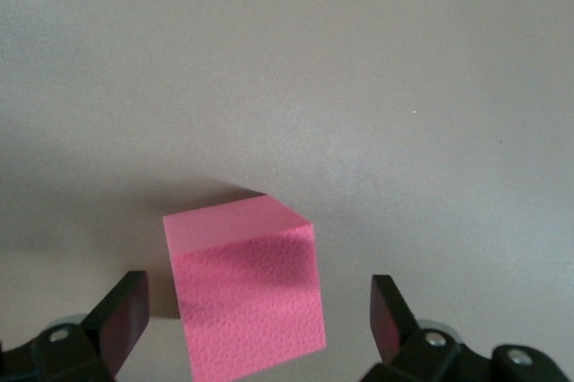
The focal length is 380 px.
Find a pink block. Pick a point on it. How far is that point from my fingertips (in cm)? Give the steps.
Where the fingertips would meet: pixel (260, 293), depth ≈ 16.4 cm
Pink block: pixel (246, 285), depth ≈ 15.3 cm
Forward = object depth - fingertip depth = 15.3 - 16.4 = -1.1 cm
Right of the fingertips ≈ -0.5 cm
Down from the fingertips ≈ -0.7 cm
Total distance = sqrt(forward^2 + right^2 + down^2) = sqrt((-1.1)^2 + (-0.5)^2 + (-0.7)^2) = 1.4 cm
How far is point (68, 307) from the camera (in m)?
0.187
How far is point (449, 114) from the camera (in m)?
0.252
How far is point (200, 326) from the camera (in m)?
0.149
